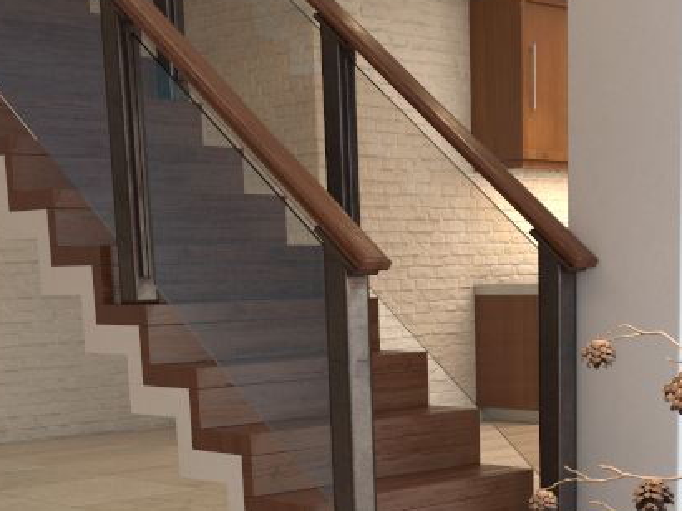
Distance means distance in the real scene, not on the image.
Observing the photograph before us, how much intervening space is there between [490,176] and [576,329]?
57cm

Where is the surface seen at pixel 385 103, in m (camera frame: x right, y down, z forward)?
(0.16, -0.51, 5.30)

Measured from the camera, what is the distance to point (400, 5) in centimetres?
963

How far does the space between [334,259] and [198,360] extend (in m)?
0.97

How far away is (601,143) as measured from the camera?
4.65m

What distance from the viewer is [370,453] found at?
410cm

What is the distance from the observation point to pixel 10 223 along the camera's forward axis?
5370 millimetres

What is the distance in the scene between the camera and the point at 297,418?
4.29 metres

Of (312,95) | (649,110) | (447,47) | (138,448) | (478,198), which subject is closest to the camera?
(649,110)

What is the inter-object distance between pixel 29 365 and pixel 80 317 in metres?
0.49

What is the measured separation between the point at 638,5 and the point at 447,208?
3.08 ft

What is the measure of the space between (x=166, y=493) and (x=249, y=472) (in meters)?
2.66

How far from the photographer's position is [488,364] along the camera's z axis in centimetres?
493

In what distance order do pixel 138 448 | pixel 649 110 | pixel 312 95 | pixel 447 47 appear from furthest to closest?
pixel 447 47 → pixel 138 448 → pixel 312 95 → pixel 649 110

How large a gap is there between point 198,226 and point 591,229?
1221mm

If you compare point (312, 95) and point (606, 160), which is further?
point (312, 95)

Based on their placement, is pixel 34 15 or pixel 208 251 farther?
pixel 34 15

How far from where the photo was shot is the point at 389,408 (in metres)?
5.10

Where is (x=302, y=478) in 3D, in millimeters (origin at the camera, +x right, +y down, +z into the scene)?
(-125, 680, 4513)

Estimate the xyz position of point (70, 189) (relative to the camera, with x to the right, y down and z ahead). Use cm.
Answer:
(-90, -20, 519)

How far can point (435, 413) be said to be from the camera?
4.90m

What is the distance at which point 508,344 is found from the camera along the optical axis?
4.86m

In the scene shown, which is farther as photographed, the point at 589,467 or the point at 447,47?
the point at 447,47
